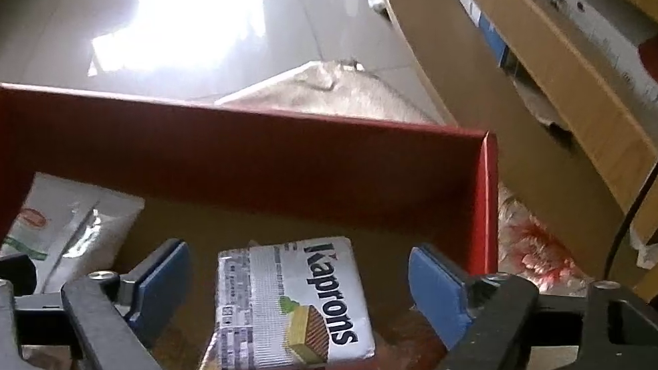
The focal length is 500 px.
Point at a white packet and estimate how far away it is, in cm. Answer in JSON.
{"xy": [71, 227], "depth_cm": 22.2}
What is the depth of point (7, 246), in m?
0.21
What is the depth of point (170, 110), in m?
0.23
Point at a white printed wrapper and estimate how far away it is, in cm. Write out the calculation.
Pixel: (290, 302)
Endpoints: (217, 316), (364, 298)
Span in pixels = sqrt((364 - 217)^2 + (316 - 298)^2) = 148 px
Real span: about 5.5 cm
Distance from the camera = focal length * real span / span in pixels = 500 * 5.5 / 148 = 18.6 cm
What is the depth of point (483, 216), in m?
0.17
